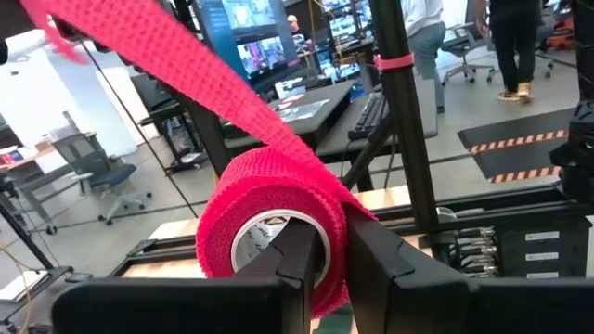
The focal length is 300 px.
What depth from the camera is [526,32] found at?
2.794 metres

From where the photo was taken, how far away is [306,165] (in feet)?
0.329

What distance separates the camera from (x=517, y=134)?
242.1 centimetres

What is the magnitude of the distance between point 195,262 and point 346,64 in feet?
10.790

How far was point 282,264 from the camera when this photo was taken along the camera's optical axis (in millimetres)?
63

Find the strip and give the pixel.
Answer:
[159,51]

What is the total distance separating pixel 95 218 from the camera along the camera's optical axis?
360.5 centimetres

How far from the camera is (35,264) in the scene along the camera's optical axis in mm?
2624

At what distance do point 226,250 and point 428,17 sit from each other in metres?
3.444

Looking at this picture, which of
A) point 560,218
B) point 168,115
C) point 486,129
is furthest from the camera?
point 168,115

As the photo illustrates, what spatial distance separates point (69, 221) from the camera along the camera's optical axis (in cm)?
353.3

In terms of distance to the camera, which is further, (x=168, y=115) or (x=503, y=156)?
(x=168, y=115)

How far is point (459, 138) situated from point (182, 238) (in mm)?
2617

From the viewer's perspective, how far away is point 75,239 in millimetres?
3278

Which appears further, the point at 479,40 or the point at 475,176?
the point at 479,40

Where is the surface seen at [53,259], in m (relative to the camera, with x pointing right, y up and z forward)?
(-2.383, -0.865, 2.876)

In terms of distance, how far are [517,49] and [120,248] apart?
4.264 m

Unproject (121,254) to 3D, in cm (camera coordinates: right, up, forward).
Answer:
(-160.0, -76.0, 267.3)
